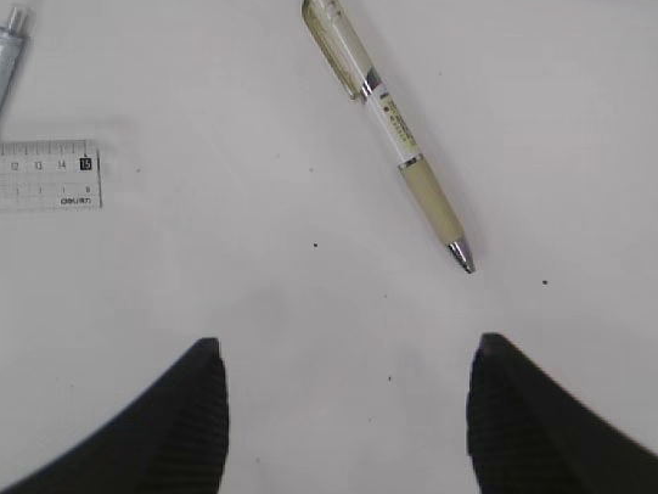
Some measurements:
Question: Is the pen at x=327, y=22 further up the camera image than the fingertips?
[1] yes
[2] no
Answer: [1] yes

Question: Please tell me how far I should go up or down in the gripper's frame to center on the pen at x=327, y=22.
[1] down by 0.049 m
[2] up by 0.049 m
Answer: [2] up by 0.049 m

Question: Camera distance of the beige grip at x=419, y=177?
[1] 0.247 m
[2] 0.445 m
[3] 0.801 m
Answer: [1] 0.247 m

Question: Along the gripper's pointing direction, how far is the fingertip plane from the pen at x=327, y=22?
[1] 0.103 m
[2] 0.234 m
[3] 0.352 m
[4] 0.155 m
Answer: [4] 0.155 m

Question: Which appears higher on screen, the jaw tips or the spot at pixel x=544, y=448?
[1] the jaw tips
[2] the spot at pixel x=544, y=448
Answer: [1] the jaw tips

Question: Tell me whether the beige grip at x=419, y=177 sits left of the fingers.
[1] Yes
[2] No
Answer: [2] No

